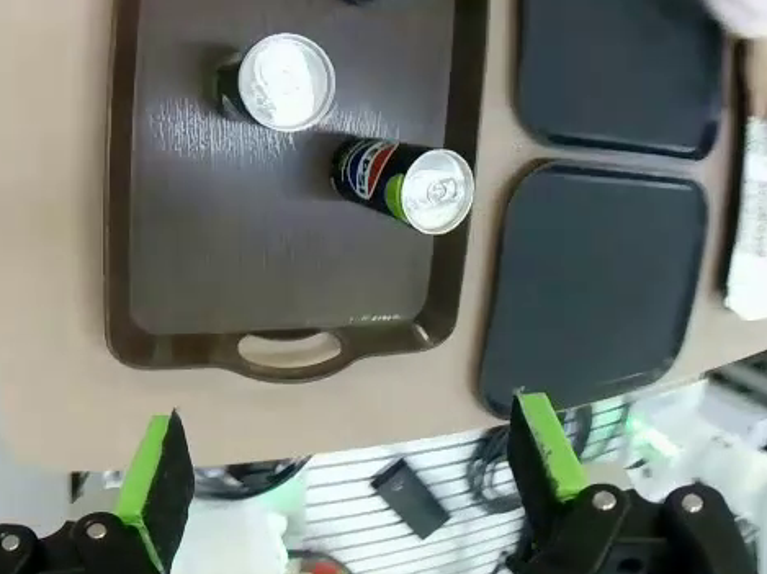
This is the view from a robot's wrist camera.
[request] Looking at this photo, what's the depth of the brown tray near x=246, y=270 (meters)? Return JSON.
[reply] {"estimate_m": 0.447}
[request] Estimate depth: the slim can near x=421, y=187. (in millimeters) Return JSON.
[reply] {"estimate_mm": 342}
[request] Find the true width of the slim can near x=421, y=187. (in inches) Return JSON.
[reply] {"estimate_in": 1.8}
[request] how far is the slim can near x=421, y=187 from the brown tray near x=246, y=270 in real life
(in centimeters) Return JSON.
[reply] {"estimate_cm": 16.3}
